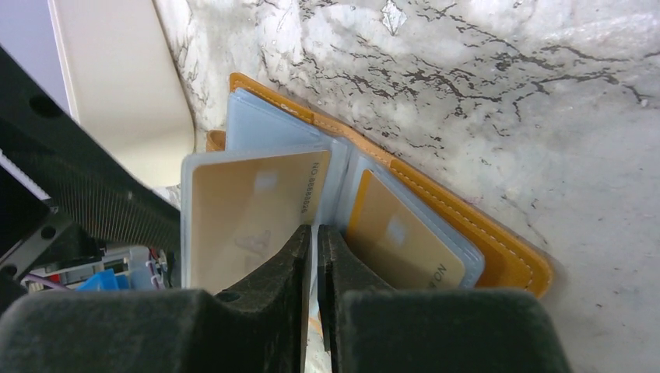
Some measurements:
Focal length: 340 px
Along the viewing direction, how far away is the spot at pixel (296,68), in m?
0.159 m.
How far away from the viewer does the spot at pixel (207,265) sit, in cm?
12.1 cm.
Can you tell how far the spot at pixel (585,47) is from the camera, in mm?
73 mm.
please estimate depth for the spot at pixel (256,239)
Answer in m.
0.129 m.
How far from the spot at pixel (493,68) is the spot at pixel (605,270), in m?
0.056 m.
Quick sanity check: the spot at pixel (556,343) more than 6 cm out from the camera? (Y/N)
N.
